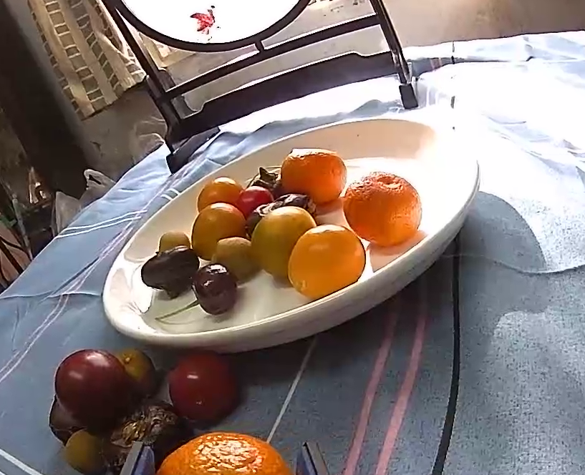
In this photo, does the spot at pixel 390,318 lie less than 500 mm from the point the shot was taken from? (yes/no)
yes

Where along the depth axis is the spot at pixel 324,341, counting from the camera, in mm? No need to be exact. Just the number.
206

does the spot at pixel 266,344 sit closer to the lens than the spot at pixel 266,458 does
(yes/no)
no

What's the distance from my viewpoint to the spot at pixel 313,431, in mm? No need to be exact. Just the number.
161

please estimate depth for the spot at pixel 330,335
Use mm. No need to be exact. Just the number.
209

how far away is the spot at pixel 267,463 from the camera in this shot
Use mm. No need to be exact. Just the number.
106

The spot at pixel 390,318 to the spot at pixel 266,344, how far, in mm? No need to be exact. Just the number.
61

